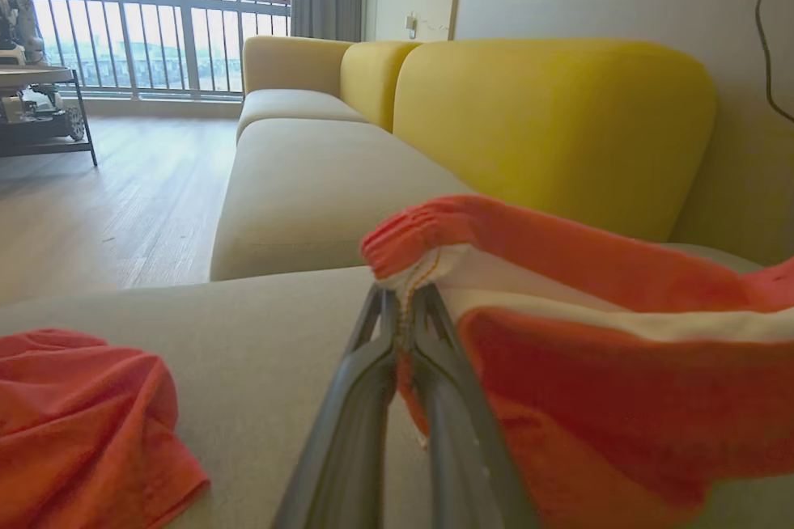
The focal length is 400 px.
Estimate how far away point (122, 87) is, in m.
3.327
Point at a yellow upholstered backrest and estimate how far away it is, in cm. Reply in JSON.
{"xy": [565, 123], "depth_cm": 72.3}
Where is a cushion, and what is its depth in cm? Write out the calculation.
Position in the image: (327, 174)
Edges: (224, 202), (454, 177)
Size in the image = √((454 − 224)² + (202 − 177)²) = 231 px
Actual size ≈ 51.9 cm
Distance from the camera = focal length × actual size ÷ size in the image = 400 × 51.9 ÷ 231 = 89.9 cm
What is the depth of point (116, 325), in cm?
35.3
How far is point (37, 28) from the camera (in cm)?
213.7
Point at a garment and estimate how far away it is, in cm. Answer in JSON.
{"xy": [32, 442], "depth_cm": 18.8}
